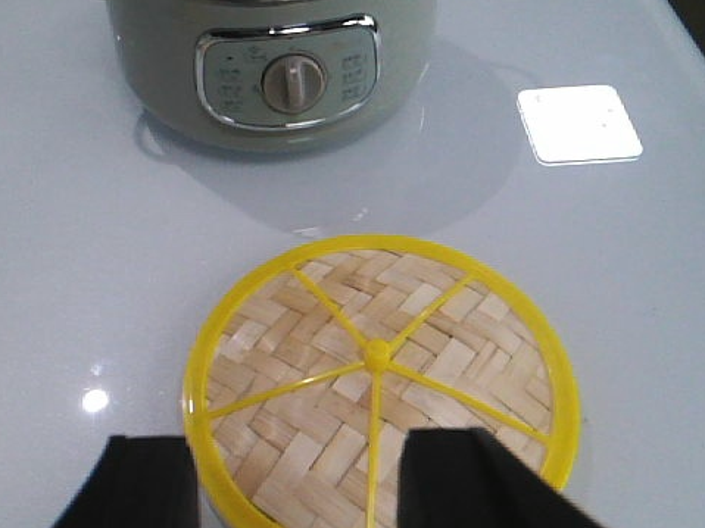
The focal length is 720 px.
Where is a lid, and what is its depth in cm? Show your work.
Position in the image: (356, 341)
Endpoints: (218, 508), (526, 296)
Span in the image = √((526 − 218)² + (508 − 296)²) = 374 px
Real span ≈ 22.1 cm
Depth = focal length × real span ÷ span in the image = 720 × 22.1 ÷ 374 = 42.5 cm
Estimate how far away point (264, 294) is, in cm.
44.8
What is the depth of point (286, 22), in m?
0.44
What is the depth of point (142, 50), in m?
0.49
